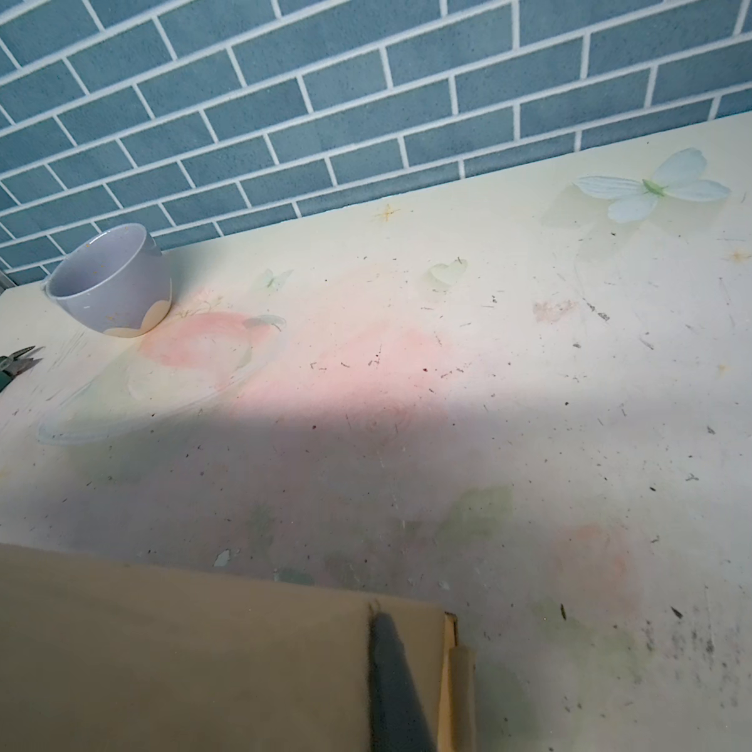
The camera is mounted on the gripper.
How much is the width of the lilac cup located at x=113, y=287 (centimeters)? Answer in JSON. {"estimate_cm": 10.8}
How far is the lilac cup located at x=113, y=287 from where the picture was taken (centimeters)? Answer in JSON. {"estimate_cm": 41.9}
